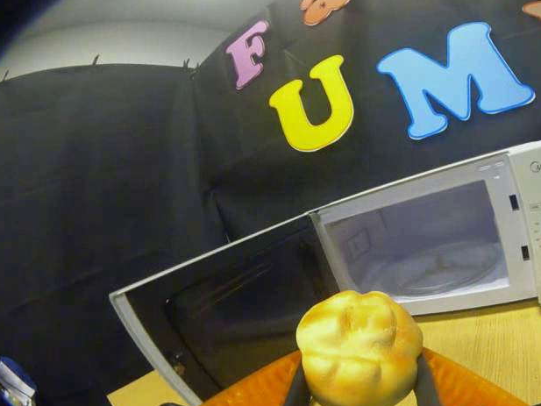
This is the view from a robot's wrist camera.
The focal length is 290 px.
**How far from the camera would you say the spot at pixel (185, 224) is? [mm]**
around 1120 mm

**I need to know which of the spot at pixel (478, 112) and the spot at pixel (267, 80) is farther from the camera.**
the spot at pixel (267, 80)

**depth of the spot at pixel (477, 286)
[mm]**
around 319 mm

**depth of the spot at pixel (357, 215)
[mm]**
around 452 mm

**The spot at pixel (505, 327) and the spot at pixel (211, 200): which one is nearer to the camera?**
the spot at pixel (505, 327)

